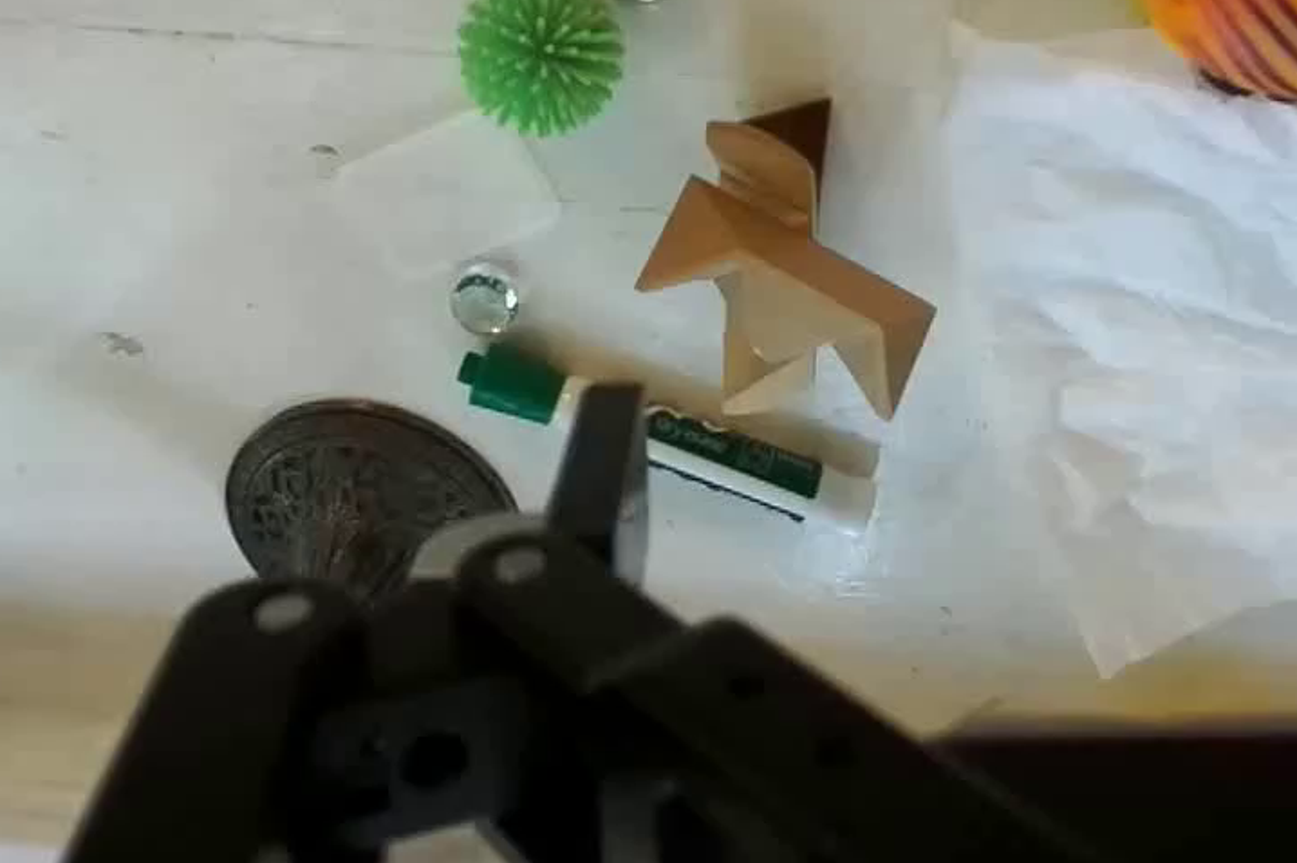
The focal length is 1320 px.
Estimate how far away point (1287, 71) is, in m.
0.252
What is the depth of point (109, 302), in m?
0.383
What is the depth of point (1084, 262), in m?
0.331
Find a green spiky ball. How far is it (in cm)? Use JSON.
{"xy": [537, 26], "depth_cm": 29.7}
